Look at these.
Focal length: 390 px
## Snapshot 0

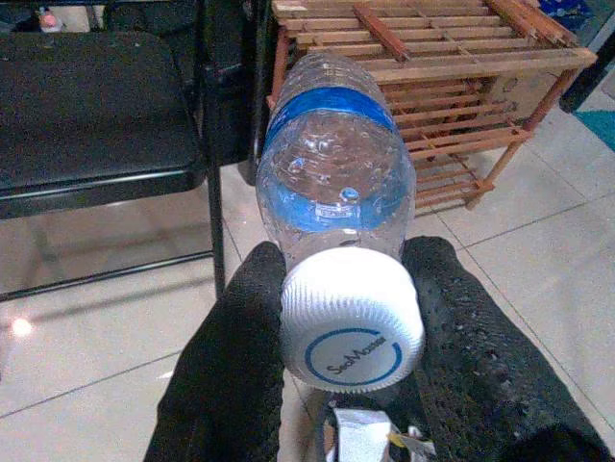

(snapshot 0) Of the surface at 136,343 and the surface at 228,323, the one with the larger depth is the surface at 136,343.
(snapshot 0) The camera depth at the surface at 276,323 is 2.8in.
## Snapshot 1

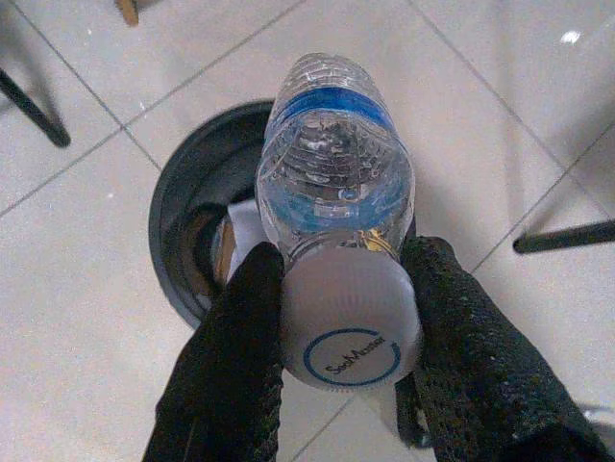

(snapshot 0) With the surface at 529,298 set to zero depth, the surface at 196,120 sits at -14.2in.
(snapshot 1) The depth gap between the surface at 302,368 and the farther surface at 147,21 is 21.6in.
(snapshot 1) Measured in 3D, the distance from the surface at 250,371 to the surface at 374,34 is 29.2in.
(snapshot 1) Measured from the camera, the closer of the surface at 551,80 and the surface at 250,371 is the surface at 250,371.
